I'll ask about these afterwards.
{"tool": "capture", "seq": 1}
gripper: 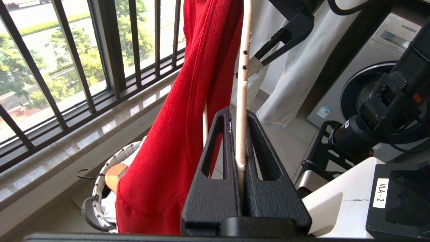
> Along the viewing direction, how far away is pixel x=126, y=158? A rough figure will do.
72 cm
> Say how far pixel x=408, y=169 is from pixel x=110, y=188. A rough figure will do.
69 cm
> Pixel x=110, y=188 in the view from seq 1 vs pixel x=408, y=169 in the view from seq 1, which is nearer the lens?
pixel x=408, y=169 in the view from seq 1
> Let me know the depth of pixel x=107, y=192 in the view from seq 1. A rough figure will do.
68 cm
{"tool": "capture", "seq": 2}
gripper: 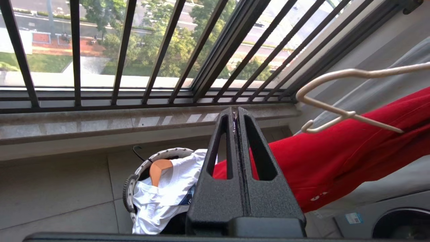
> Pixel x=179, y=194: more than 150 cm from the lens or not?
nope
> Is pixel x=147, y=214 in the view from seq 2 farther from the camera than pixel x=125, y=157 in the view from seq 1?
nope
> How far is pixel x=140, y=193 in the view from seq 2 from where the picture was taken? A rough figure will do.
67 cm
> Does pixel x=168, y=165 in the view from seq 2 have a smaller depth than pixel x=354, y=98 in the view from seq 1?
yep
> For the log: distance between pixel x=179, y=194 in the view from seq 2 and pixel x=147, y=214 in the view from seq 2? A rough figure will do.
11 cm
